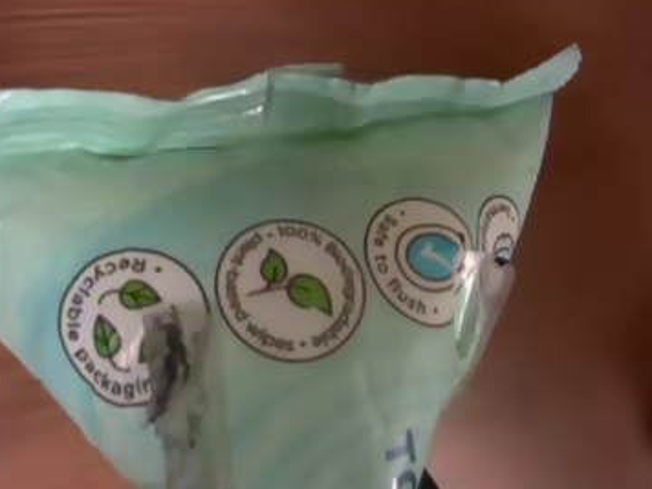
Q: What's the depth of the surface at (x=363, y=308) in this frame?
A: 2.8 in.
Q: Where along the depth axis is the pale green pouch located at (x=266, y=295), counting from the camera?
A: 2.8 in.
Q: If I drew a straight line from the surface at (x=240, y=57) to the pale green pouch located at (x=266, y=295), how long would it be?
A: 4.5 in.
Q: Let me know the depth of the surface at (x=240, y=57).
A: 6.6 in.
Q: How far back from the lens is the surface at (x=140, y=359)?
A: 2.7 in.
Q: At what distance from the camera does the surface at (x=171, y=2) appear?
A: 6.0 in.
Q: depth from camera for the surface at (x=343, y=414)
A: 2.6 in.
Q: Tell me how far into the scene the surface at (x=640, y=407) sits, measured from the camera.
A: 12.9 in.
